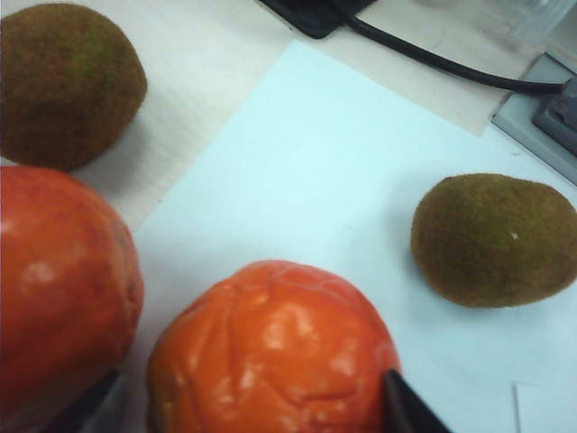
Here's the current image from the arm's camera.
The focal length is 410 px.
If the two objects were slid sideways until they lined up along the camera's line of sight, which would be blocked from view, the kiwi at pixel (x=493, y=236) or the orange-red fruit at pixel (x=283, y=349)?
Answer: The kiwi
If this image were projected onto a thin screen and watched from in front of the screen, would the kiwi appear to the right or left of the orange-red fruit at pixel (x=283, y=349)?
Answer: Right
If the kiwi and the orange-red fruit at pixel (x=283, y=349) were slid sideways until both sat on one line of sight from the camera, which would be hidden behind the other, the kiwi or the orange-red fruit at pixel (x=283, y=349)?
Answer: The kiwi
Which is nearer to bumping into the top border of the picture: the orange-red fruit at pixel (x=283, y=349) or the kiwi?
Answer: The kiwi
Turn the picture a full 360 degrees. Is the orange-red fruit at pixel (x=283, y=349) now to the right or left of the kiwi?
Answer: Left
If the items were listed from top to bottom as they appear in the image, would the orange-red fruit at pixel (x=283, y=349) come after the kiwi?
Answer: Yes
